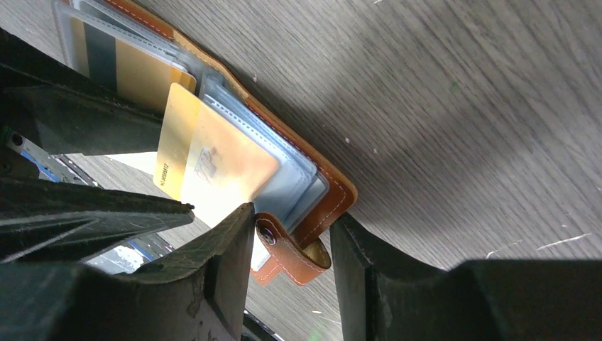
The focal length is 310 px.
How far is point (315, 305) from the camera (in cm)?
23.0
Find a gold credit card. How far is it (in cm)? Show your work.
Pixel: (214, 168)
Edges: (162, 130), (252, 200)
Span in the image = √((252 − 162)² + (200 − 130)²) = 114 px
Physical span ≈ 5.4 cm
Depth = focal length × physical span ÷ span in the image = 310 × 5.4 ÷ 114 = 14.7 cm
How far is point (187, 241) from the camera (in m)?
0.258
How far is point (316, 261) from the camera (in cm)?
13.5
